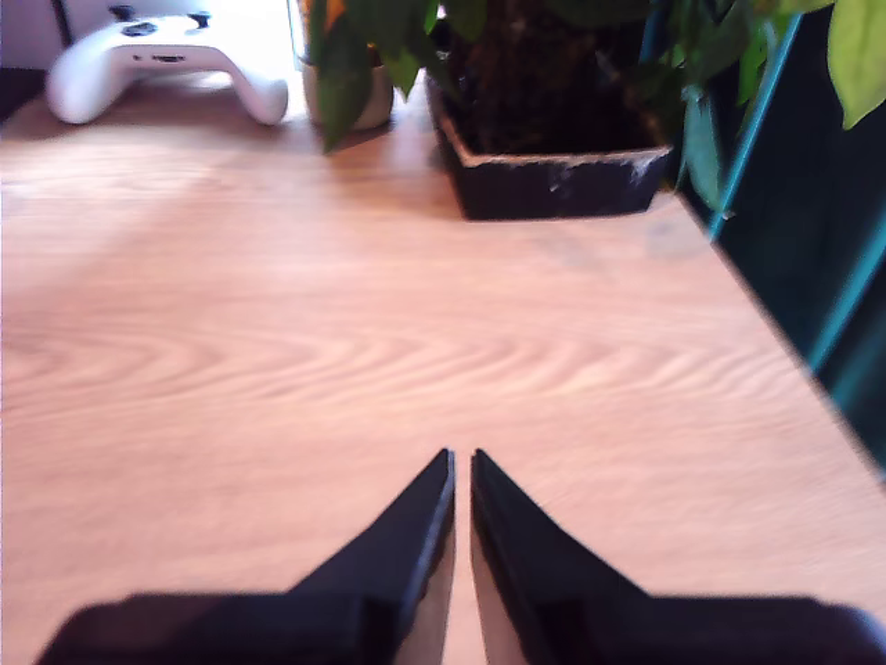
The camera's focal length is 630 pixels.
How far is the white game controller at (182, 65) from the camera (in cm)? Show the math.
True span ≈ 14.3 cm
Endpoints: (54, 65), (278, 65)
Span in pixels = 278 - 54 = 224 px
Depth = focal length × true span / span in pixels = 630 × 14.3 / 224 = 40.2 cm
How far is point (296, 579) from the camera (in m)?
0.209
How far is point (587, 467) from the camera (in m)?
0.246
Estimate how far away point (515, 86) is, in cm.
38.2
